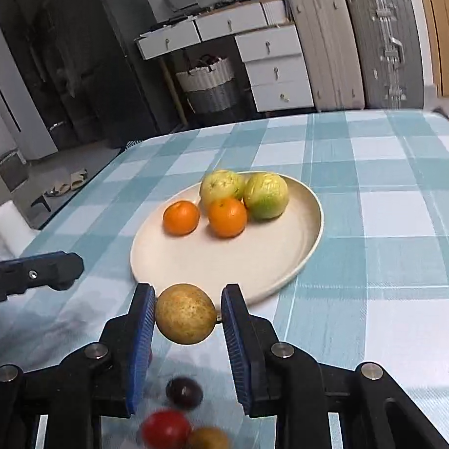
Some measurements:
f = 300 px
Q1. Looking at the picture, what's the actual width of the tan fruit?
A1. Something like 26 millimetres.

